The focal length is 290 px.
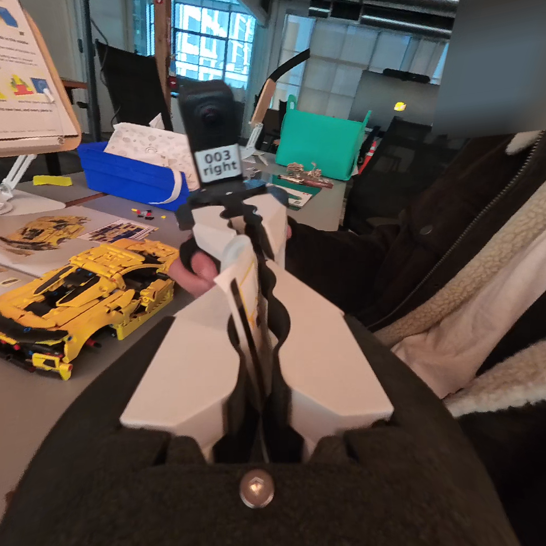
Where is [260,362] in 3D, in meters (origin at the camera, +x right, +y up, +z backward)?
(-0.005, -0.036, -0.112)

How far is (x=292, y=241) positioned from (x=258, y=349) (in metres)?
0.290

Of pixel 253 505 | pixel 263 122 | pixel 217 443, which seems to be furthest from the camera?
pixel 263 122

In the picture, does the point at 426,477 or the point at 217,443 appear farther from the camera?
the point at 217,443

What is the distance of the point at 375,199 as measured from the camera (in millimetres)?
1394

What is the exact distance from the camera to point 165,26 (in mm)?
3730

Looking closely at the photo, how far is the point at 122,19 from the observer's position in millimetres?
4700

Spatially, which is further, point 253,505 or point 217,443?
point 217,443

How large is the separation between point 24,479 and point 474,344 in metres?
0.323

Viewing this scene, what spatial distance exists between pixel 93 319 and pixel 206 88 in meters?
0.238

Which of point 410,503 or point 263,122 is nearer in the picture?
point 410,503

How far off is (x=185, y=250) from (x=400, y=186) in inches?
51.20

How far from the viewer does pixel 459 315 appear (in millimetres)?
303

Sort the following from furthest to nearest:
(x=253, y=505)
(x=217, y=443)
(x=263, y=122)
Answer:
(x=263, y=122) > (x=217, y=443) > (x=253, y=505)

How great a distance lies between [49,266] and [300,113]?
1.368 meters

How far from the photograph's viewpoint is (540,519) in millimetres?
153

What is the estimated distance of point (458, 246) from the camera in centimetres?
29.0

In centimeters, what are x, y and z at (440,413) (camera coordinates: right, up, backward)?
(3.8, -3.3, -6.6)

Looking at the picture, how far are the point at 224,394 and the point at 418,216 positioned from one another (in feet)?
1.192

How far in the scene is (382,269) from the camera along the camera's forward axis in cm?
40.8

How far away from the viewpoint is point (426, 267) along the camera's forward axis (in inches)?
13.28

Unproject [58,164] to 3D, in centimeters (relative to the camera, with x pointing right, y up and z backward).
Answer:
(-166.1, 82.7, -220.6)

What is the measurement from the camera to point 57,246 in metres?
0.455
